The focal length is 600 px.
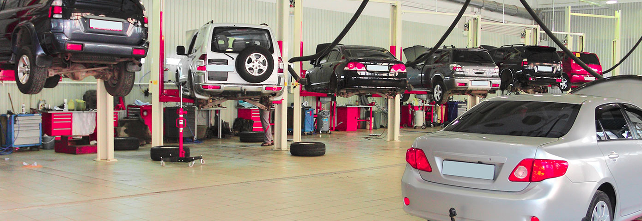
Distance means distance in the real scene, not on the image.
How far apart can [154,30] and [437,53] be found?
728 cm

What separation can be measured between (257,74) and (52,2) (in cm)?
358

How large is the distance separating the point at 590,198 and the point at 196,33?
834 centimetres

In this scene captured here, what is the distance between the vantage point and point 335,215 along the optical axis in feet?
19.0

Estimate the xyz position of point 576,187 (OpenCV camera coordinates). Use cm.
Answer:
(168, 50, 390)

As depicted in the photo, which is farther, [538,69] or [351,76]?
[538,69]

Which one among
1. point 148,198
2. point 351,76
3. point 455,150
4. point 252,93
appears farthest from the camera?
point 351,76

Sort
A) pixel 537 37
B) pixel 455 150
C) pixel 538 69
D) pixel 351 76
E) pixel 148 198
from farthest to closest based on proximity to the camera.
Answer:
pixel 537 37
pixel 538 69
pixel 351 76
pixel 148 198
pixel 455 150

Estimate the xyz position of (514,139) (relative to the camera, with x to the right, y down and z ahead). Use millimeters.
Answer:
(1355, 202, 4157)

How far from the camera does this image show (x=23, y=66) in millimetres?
7626

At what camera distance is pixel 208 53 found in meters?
9.80

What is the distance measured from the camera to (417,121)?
19885mm

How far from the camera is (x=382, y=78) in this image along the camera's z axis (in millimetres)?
12096

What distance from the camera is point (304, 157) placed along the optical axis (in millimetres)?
10909

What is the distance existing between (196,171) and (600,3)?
2141 cm

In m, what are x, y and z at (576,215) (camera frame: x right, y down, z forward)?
(1.68, 0.69, 3.91)

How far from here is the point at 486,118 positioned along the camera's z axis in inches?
190

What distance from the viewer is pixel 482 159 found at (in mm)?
4039

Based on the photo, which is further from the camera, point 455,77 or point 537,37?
point 537,37

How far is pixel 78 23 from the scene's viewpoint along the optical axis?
23.8 feet

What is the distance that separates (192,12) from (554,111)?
11.9m

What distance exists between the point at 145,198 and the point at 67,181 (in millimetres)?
1849

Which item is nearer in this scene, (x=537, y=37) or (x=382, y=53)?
(x=382, y=53)
